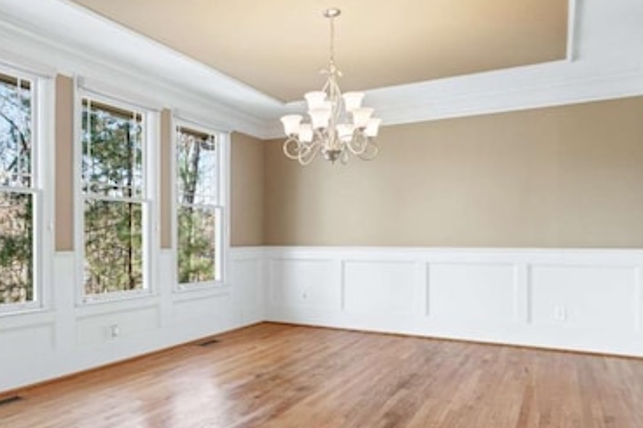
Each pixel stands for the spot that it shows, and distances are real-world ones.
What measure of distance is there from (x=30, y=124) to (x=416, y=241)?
14.1ft

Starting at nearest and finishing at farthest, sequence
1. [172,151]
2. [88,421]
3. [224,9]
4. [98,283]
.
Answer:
[88,421], [224,9], [98,283], [172,151]

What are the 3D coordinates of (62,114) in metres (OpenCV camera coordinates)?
(-2.07, -0.80, 4.05)

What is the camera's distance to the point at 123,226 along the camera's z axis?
15.6 ft

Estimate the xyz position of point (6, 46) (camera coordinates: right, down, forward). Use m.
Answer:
(-2.27, -1.22, 3.62)

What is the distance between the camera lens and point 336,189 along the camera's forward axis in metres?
6.87

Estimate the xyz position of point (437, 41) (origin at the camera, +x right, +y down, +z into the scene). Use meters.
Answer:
(0.88, -1.36, 4.54)

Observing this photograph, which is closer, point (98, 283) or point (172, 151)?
point (98, 283)

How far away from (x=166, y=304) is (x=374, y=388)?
2300 mm

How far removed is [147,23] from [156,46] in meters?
0.43

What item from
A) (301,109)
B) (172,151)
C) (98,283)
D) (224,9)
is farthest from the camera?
(301,109)

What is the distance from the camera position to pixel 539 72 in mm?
5519

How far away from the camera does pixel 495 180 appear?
6.17 meters

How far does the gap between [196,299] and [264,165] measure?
2.28 m

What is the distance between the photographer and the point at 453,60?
198 inches

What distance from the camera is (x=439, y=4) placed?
3.84m

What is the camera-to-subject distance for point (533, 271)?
5.96m

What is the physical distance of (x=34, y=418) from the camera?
3.03 metres

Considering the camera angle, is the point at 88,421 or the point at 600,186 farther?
the point at 600,186

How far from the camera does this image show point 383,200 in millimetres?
6625

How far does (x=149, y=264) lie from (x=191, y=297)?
2.56 ft

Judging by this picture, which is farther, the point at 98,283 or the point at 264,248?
the point at 264,248

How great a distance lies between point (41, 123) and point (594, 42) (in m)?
4.40
